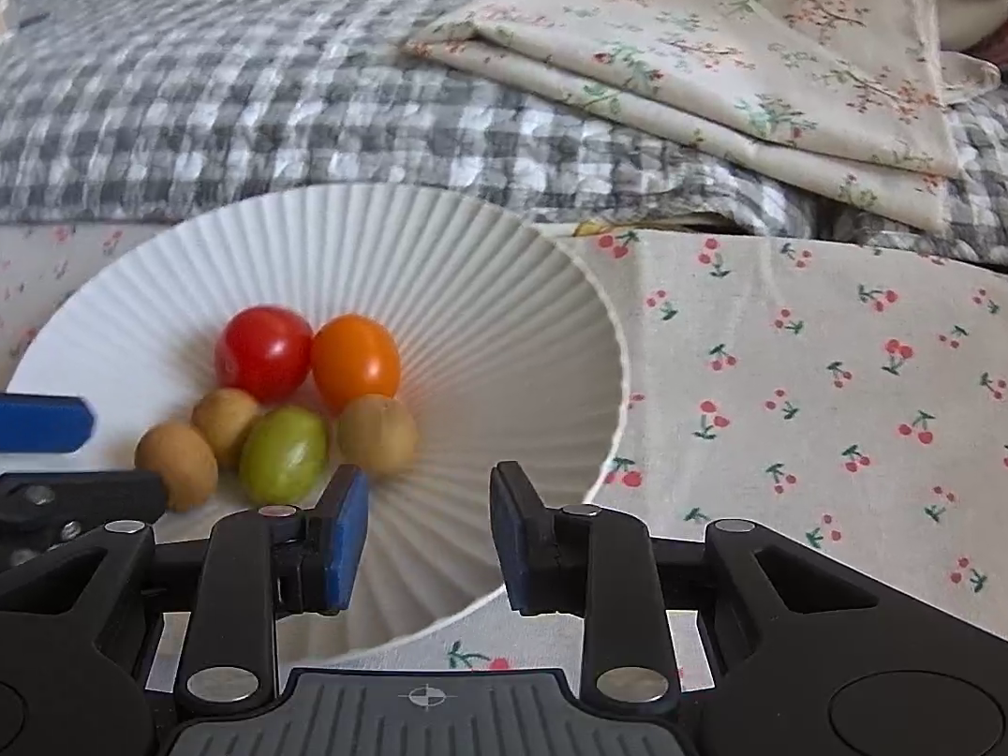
**Question:** Using clock directions with 12 straight ahead, is the cherry-print cloth at (851, 415) nearer 9 o'clock or 3 o'clock for someone in front of the camera facing it?
(1) 3 o'clock
(2) 9 o'clock
**Answer:** 2

**Question:** Is a small leftward camera yaw a good way to centre the red tomato at (265, 351)?
(1) no
(2) yes
**Answer:** 2

